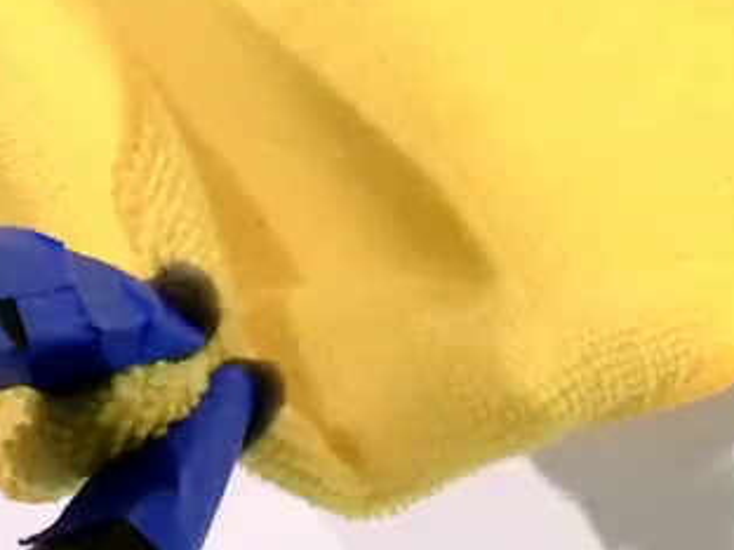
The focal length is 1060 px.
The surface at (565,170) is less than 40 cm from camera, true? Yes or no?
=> Yes
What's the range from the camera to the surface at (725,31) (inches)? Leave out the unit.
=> 6.7
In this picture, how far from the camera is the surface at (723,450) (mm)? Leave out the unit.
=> 186
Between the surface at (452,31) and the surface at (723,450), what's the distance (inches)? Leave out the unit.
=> 3.5
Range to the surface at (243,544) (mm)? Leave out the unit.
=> 279
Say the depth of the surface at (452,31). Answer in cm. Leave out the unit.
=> 19.8
